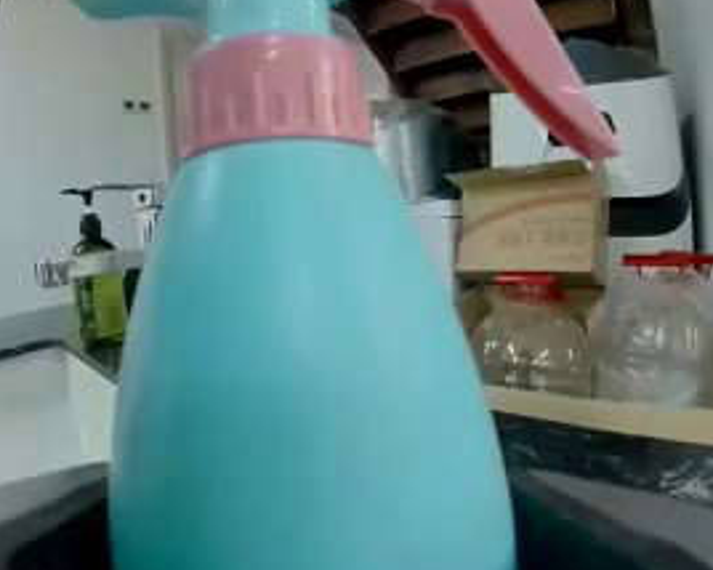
### Find a green bottle. Give the pixel, then the depth in centimetres.
99,294, 42.5 cm

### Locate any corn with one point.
Corn not found

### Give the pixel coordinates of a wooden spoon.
No wooden spoon visible

